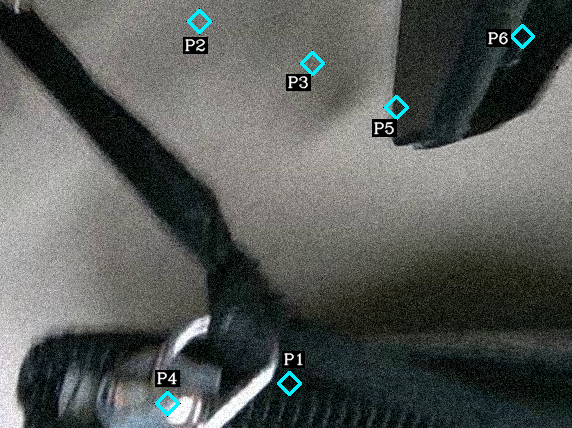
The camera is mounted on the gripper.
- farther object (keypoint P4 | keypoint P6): Keypoint P4
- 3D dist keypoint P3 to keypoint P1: 60 mm
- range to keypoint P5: 91 mm
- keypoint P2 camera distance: 111 mm
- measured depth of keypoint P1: 93 mm
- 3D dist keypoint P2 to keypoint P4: 66 mm
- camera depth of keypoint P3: 119 mm
